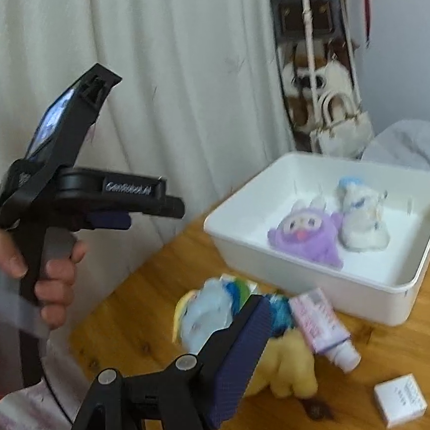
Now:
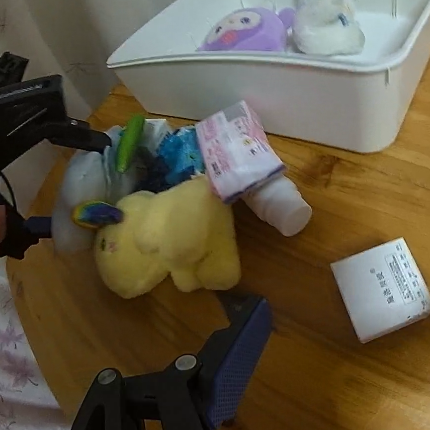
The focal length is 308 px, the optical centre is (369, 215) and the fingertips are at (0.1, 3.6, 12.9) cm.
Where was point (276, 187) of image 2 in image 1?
[342, 346]
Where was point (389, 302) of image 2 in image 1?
[404, 405]
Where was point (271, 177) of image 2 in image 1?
[343, 342]
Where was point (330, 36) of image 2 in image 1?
[367, 238]
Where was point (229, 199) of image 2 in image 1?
[321, 352]
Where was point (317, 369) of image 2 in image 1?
out of view
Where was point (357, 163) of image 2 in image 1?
[385, 331]
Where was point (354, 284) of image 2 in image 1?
[383, 396]
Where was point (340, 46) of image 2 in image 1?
[373, 243]
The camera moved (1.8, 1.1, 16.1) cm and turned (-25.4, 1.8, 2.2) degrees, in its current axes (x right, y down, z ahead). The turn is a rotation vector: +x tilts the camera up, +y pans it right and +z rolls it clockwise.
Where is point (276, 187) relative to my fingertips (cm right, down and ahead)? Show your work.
In image 1: (342, 346)
Lens distortion: large, but it has little effect on this depth
With the camera's turn undone = (342, 346) rotated by (25.4, -1.8, -2.2) degrees = (337, 204)
Parallax in x = 337 − 276 = 61 px
Pixels from centre = 337 − 369 = -32 px
Depth = (focal length × move right − pixels from centre × move ahead) / parallax = (308 × 1.8 − (-32) × 16.1) / 61 = (554.4 − (-515.2)) / 61 = 1069.6 / 61 = 17.5 cm
Right of the camera ≈ -5.5 cm
Down from the camera ≈ -1.7 cm
From the fingertips = (right, down, depth) − fingertips = (-5.5, -1.7, 17.5) − (0.1, 3.6, 12.9) = (-5.6, -5.3, 4.6) cm
Is that point where the fingertips would close? no
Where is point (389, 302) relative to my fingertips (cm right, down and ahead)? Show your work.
In image 1: (404, 405)
Lens distortion: too large to triangulate
Estimated depth ≈ 14.1 cm
Right of the camera = (x − centre x) × depth / focal length = (389 − 369) × 14.1 / 308 = 0.9 cm
Down from the camera = (y − centre y) × depth / focal length = (302 − 215) × 14.1 / 308 = 4.0 cm
From the fingertips = (right, down, depth) − fingertips = (0.9, 4.0, 14.1) − (0.1, 3.6, 12.9) = (0.8, 0.4, 1.2) cm
Is that point where the fingertips would close? maybe
